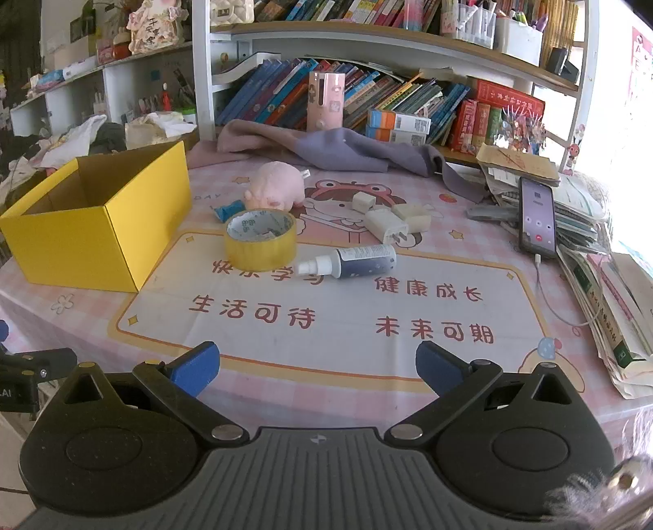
Prompt: Is the measured width of the spray bottle above 2 inches? Write 1 for yes and 0 for no.
Response: 0

Prompt: Taking the pink plush toy as the fixed target, in which direction, right or left, must the phone travel within the frame?
Response: left

Prompt: Which direction, right or left, gets the phone over to the spray bottle?
Response: left

